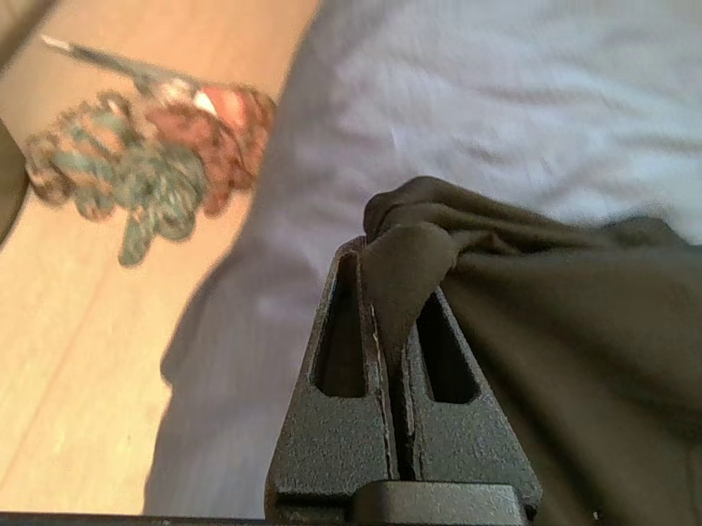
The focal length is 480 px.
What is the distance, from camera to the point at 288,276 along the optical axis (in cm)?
25.4

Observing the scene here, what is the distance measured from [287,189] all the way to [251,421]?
13.9cm

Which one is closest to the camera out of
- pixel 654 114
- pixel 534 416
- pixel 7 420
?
pixel 534 416

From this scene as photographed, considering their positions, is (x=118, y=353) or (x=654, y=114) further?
(x=118, y=353)

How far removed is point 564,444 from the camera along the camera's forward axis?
21.1cm

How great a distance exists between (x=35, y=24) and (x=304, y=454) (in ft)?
4.497

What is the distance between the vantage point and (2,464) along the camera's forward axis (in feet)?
2.180

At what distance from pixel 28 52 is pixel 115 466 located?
3.026 ft

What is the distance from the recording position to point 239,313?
25.4cm

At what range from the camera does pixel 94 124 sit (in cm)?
89.2

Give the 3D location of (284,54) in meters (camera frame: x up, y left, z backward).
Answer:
(0.518, 0.165, -1.182)

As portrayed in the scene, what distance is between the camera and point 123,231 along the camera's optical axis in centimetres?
86.6

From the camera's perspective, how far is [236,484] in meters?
0.207

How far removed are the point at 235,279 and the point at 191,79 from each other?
0.960m

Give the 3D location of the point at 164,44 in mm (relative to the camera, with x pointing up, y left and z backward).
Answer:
(522, 447, -1125)

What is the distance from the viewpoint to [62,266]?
0.815 metres

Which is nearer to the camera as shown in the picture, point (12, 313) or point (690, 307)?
point (690, 307)

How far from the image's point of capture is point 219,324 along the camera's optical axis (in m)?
0.259

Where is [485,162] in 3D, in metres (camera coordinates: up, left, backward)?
(0.066, -0.088, -0.314)

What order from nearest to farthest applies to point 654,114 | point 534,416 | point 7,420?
point 534,416 → point 654,114 → point 7,420

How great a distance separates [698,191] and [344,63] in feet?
0.895

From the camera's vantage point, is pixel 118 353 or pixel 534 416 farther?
pixel 118 353

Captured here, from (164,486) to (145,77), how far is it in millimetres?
1045
